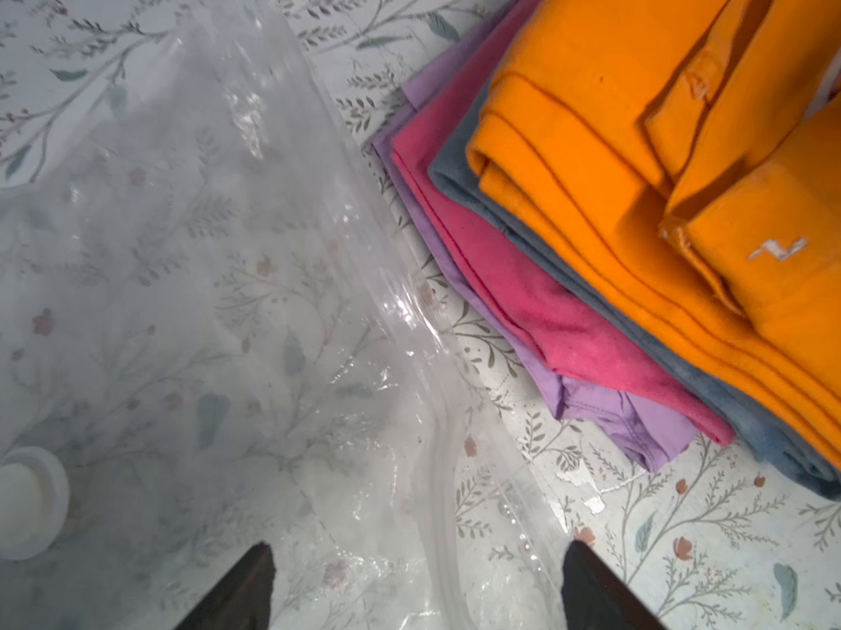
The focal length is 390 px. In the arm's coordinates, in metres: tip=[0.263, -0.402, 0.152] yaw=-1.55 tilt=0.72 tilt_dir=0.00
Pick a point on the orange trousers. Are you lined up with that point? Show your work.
Orange trousers: at (807, 295)
Spot straight below the gripper: (410, 497)
Offset right in the picture ≈ 0.145 m
Offset up in the picture ≈ 0.076 m
Picture right, in the arm's axes = (cos(yaw), sin(yaw)) = (cos(-1.55), sin(-1.55)) = (0.021, -1.000)
Picture up, in the arm's axes = (-sin(yaw), cos(yaw)) = (1.000, 0.021)
Move = offset right × picture right + offset up × picture up = 0.145 × (0.021, -1.000) + 0.076 × (1.000, 0.021) = (0.079, -0.143) m
Goal = tip + move = (0.263, -0.402) + (0.079, -0.143) = (0.342, -0.545) m
Distance to move = √(0.079² + (-0.143)²) = 0.163 m
Lined up (within 0.02 m)? 0.163 ≥ 0.02, so no
